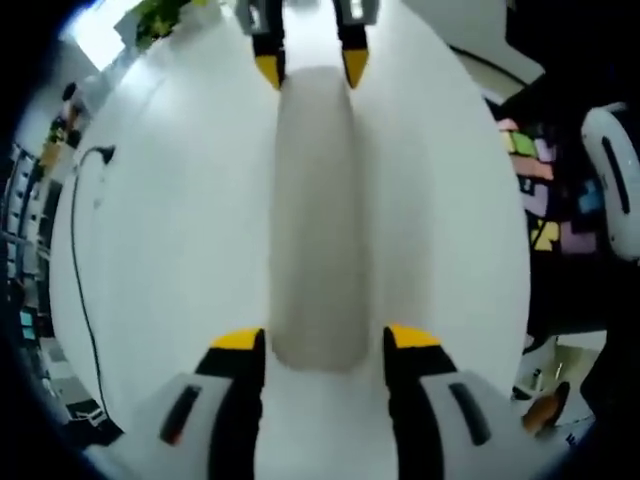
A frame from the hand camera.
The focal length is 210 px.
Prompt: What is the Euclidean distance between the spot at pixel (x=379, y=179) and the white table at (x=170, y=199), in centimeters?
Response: 19.8 cm.

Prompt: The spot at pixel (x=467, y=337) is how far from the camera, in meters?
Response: 0.125 m.

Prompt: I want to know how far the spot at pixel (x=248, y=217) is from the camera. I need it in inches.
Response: 6.1 in.

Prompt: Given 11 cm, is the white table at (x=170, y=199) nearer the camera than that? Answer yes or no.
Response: No.

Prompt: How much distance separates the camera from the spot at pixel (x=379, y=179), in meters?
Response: 0.155 m.

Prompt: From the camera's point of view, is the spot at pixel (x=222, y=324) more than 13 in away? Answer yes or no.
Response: No.

